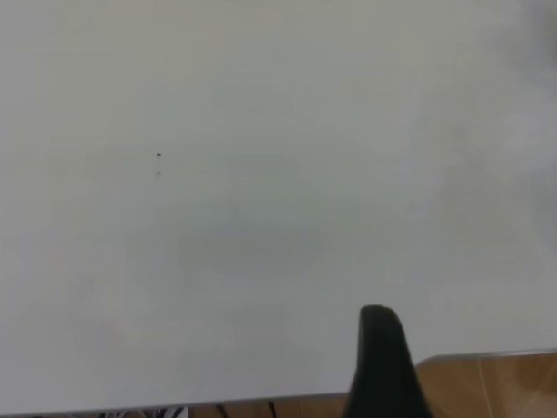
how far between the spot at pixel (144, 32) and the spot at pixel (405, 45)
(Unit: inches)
11.2 in
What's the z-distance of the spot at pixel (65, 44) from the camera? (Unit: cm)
61.0 cm
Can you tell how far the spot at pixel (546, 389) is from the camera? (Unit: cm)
148.5 cm
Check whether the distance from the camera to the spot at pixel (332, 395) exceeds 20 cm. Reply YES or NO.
NO
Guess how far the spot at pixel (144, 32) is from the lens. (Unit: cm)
61.8 cm
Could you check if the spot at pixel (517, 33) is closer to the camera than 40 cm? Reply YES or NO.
NO
